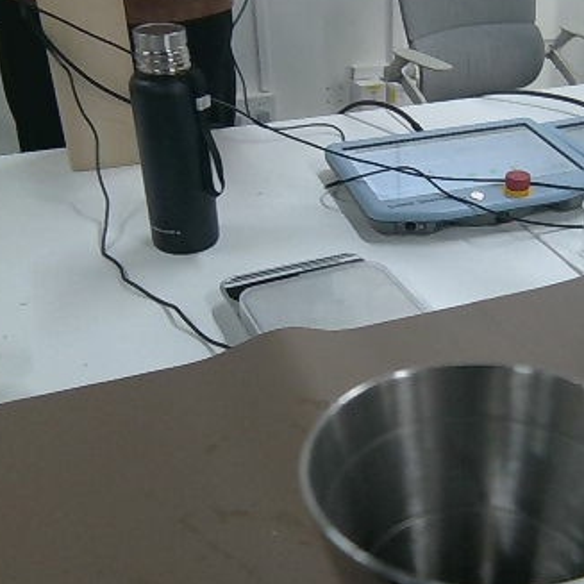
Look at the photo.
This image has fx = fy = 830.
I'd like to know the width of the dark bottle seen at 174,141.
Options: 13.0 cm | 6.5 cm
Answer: 6.5 cm
